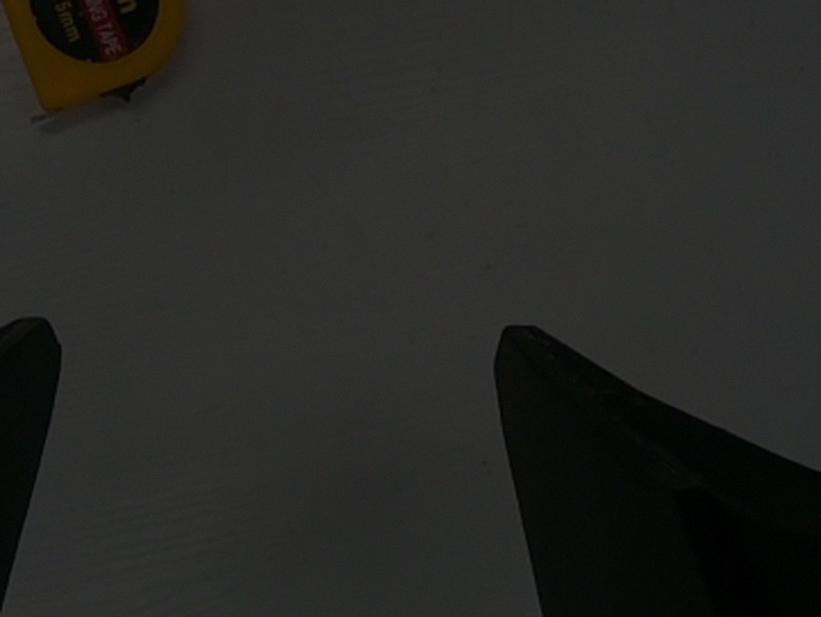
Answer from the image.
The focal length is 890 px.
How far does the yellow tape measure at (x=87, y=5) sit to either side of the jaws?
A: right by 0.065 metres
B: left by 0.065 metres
B

